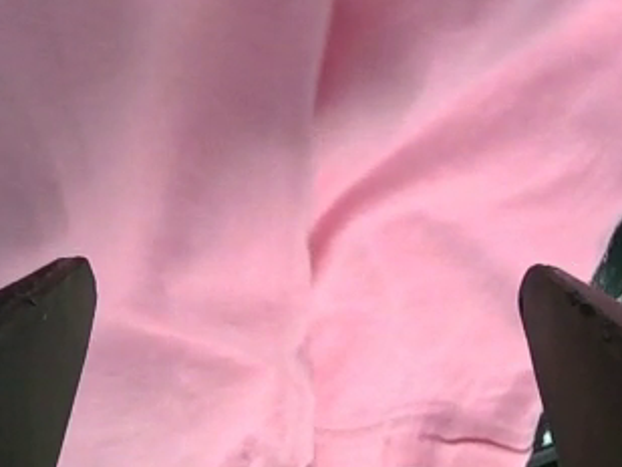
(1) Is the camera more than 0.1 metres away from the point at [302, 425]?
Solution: Yes
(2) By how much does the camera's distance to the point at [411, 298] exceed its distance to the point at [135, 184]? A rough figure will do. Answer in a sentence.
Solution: Subtracting the depth of the point at [135, 184] from that of the point at [411, 298] gives 0.07 metres.
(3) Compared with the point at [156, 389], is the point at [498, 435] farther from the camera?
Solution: Yes
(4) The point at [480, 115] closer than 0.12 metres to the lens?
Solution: No
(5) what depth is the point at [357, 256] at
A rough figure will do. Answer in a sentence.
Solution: By my estimate, the point at [357, 256] is 0.22 metres from the camera.
